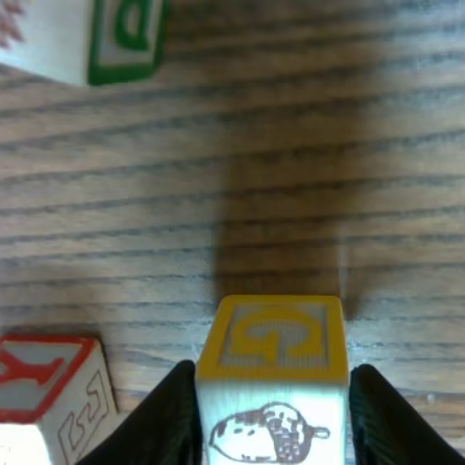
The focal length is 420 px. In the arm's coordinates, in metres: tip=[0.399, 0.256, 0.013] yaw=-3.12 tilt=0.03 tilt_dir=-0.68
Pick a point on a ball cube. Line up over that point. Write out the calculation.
Ball cube: at (271, 375)
Spot straight below the gripper: (288, 384)
Offset right in the picture ≈ -0.003 m
Offset up in the picture ≈ 0.013 m
Picture right, in the arm's axes = (cos(yaw), sin(yaw)) = (cos(-3.12), sin(-3.12)) = (-1.000, -0.022)
Picture up, in the arm's axes = (-sin(yaw), cos(yaw)) = (0.022, -1.000)
Move = offset right * picture right + offset up * picture up = -0.003 * (-1.000, -0.022) + 0.013 * (0.022, -1.000) = (0.003, -0.013) m
Target = tip + move = (0.399, 0.256) + (0.003, -0.013) = (0.402, 0.243) m
Length of the move = sqrt(0.003^2 + (-0.013)^2) = 0.013 m
Lined up before the move (within 0.02 m)? 0.013 < 0.02, so yes
